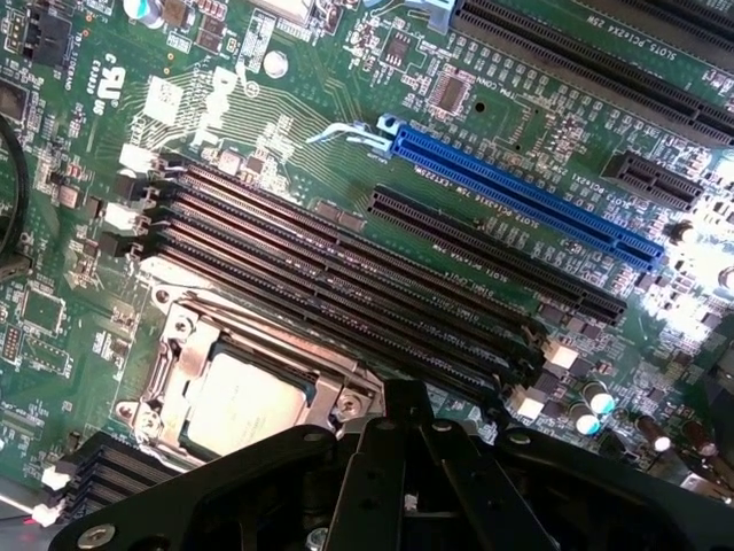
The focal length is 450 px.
Input: camera to the surface at [637, 330] distance pls
Output: 15.5 centimetres
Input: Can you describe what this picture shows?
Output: A black gripper is held over a computer's main board, with a processor in its socket beside rows of memory and expansion slots.
Input: what's the gap in depth from the surface at [216, 478] to the motherboard at [309, 116]
Output: 6.1 centimetres
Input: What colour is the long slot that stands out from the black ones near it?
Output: The long slot that stands out is blue.
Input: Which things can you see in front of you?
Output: A motherboard, a CPU in its socket, memory slots, expansion slots, capacitors and a black gripper.
Input: Tell me the distance from the viewpoint to the cpu at [240, 404].
Output: 17.2 centimetres
